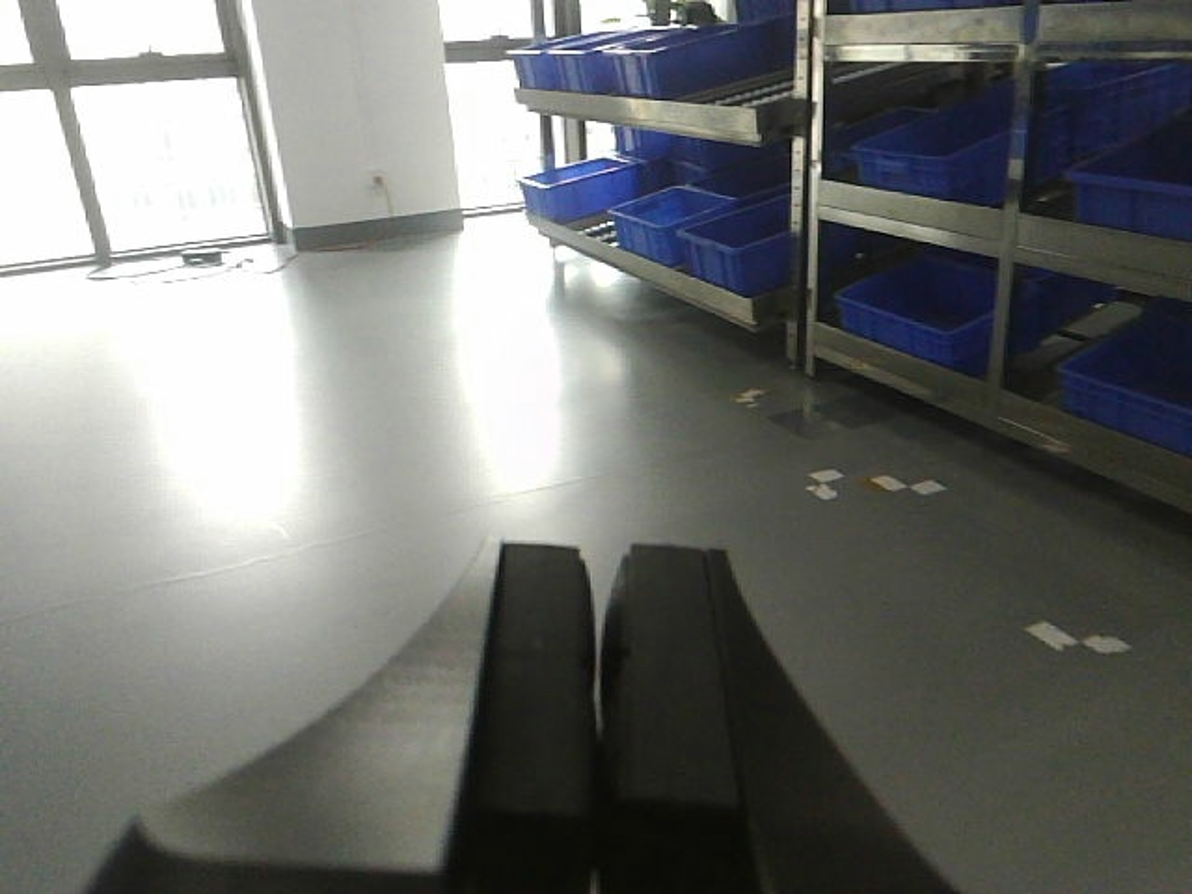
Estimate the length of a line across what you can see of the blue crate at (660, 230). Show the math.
True size ≈ 36.7 cm
Endpoints: (621, 244), (732, 205)
Apparent size = √((732 - 621)² + (244 - 205)²) = 118 px
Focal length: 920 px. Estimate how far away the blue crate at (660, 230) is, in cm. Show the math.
Distance = focal length · true size / apparent size = 920 · 36.7 / 118 = 286.1 cm
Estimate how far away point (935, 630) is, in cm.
158.5
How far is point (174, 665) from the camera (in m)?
1.641
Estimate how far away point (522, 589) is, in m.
0.108
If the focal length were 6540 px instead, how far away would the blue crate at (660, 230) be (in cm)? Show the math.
Distance = focal length · true size / apparent size = 6540 · 36.7 / 118 = 2034.1 cm
